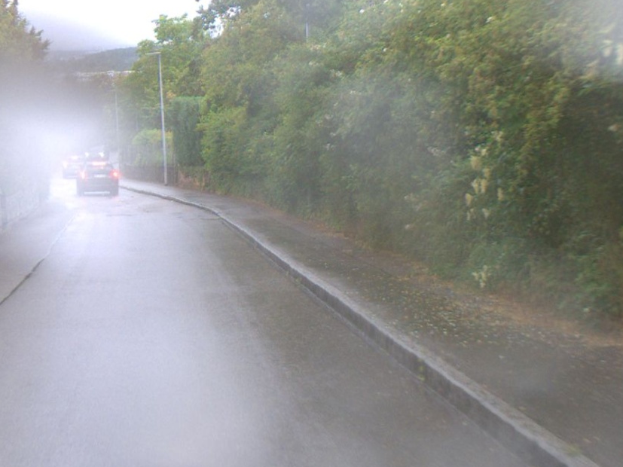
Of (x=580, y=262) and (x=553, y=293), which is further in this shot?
(x=553, y=293)

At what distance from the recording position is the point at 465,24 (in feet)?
33.8

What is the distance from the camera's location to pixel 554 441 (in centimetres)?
655

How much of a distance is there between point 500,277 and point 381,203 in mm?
7189

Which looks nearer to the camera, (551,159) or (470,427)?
(470,427)

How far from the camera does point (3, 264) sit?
19.5 m

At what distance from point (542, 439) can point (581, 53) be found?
10.7 ft

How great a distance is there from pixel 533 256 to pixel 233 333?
293cm

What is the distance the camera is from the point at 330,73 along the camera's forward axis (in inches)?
803

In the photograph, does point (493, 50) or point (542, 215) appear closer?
point (493, 50)

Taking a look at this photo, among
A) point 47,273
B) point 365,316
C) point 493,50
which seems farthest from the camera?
point 47,273

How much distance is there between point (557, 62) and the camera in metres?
9.69

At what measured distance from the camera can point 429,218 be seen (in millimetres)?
14798

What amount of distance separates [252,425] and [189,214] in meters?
31.3

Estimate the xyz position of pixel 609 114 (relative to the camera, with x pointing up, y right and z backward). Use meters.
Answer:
(0.90, 2.35, -9.88)

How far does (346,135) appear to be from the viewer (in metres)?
18.8

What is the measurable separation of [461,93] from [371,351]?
88.9 inches

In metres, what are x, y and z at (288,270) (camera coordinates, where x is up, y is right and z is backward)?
(-0.52, -0.36, -18.42)

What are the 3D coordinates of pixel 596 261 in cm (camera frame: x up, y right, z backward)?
(-20, 217, -962)

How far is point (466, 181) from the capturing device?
45.5 feet

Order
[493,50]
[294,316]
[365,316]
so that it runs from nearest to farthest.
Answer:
[493,50] → [365,316] → [294,316]

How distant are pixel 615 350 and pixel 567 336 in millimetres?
490

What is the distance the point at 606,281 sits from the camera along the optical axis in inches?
377
